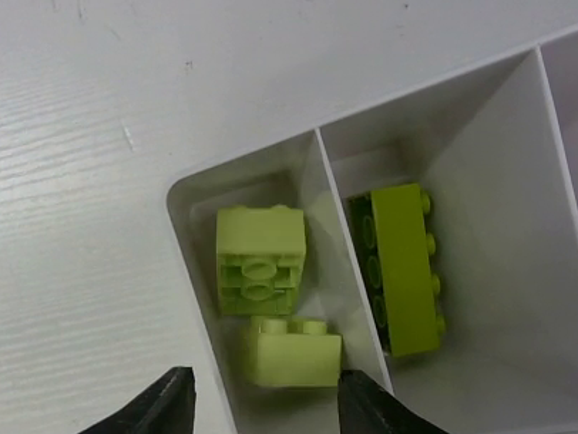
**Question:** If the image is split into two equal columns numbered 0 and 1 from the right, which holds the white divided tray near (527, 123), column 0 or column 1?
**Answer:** Column 0

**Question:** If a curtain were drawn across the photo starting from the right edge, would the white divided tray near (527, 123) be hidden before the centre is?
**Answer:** Yes

